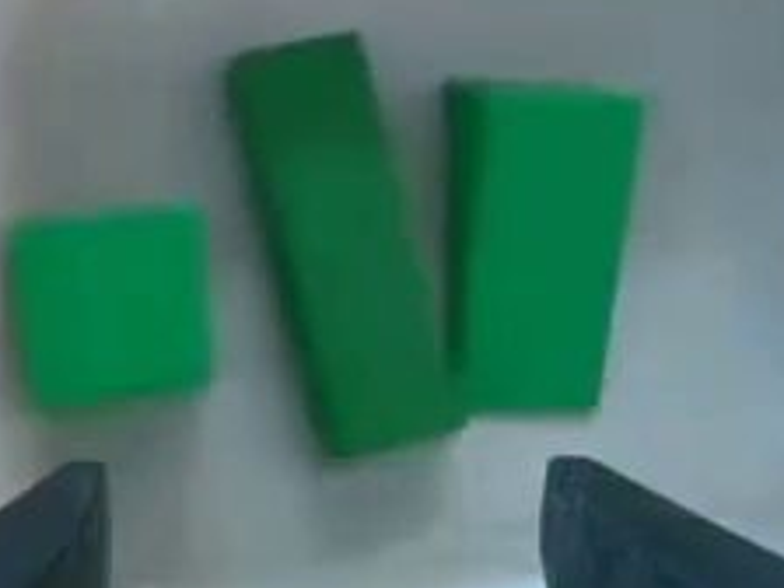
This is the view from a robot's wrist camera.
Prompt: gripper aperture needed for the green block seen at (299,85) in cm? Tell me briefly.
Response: I'd put it at 2.5 centimetres.

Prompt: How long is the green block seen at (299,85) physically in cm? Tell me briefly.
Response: Roughly 7.6 centimetres.

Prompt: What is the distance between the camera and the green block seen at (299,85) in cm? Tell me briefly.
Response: It's 20.9 centimetres away.

